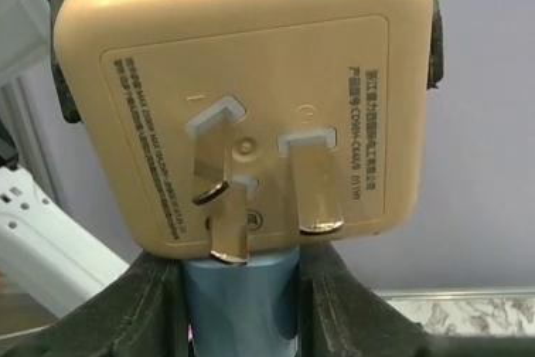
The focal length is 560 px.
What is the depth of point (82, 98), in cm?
8.4
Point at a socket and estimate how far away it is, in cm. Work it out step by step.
Position in the image: (244, 27)
Edges: (73, 94), (429, 45)
Size in pixels = √((429 - 73)² + (94 - 45)²) = 359 px
True size ≈ 5.4 cm
Depth = focal length · true size / size in pixels = 560 · 5.4 / 359 = 8.4 cm
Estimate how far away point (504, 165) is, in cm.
62.9
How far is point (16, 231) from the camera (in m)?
0.396
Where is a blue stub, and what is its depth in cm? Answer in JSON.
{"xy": [241, 306], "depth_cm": 11.3}
